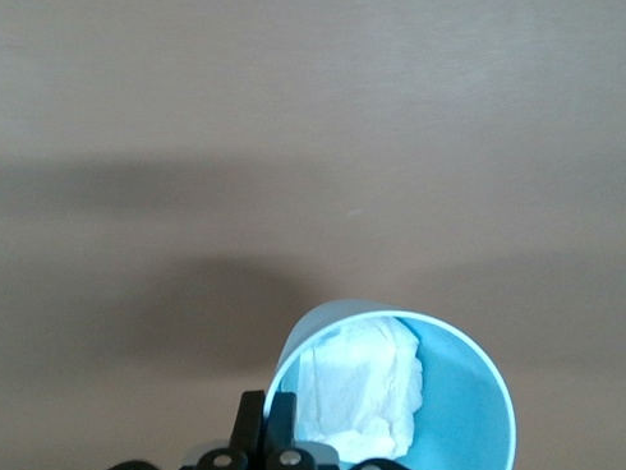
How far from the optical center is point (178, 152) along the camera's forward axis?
27.3 cm

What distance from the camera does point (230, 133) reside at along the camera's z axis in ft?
0.89

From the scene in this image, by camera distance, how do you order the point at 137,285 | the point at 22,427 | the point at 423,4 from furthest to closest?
the point at 22,427
the point at 137,285
the point at 423,4

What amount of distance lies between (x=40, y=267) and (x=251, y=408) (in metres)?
0.20

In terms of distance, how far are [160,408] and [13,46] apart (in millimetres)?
226

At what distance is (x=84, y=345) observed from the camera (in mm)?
299

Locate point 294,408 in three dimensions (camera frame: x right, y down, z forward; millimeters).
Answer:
(-6, 52, 149)

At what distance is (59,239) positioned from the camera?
0.28m

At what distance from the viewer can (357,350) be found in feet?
0.64

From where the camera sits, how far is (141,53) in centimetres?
25.9

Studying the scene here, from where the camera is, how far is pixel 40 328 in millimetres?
295

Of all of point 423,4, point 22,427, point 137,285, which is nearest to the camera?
point 423,4

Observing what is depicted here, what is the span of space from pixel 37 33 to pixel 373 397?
9.72 inches

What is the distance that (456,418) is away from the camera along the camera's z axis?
0.584ft

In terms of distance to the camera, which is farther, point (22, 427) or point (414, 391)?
point (22, 427)

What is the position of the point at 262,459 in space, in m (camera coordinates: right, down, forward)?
(-0.013, 0.057, 0.125)

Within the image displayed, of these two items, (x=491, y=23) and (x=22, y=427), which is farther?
(x=22, y=427)

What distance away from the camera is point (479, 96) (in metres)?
0.27

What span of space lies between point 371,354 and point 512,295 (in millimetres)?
146

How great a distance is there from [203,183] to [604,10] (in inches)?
9.24

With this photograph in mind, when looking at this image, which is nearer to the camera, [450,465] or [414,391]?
[450,465]

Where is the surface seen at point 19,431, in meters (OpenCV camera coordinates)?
(-0.189, 0.127, 0.311)

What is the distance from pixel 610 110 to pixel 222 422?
295mm
